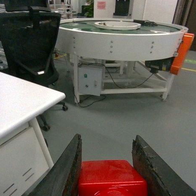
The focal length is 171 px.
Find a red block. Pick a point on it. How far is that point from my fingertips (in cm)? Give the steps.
Where the fingertips would meet: at (104, 142), depth ≈ 10.1 cm
Red block: at (112, 180), depth ≈ 7.7 cm
Forward = object depth - fingertip depth = 7.7 - 10.1 = -2.4 cm
Right of the fingertips ≈ 0.2 cm
Down from the fingertips ≈ 1.2 cm
Straight-line distance = √(forward² + right² + down²) = √((-2.4)² + 0.2² + 1.2²) = 2.7 cm
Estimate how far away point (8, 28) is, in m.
1.160
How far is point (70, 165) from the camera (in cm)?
7.2
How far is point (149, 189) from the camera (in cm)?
7.5
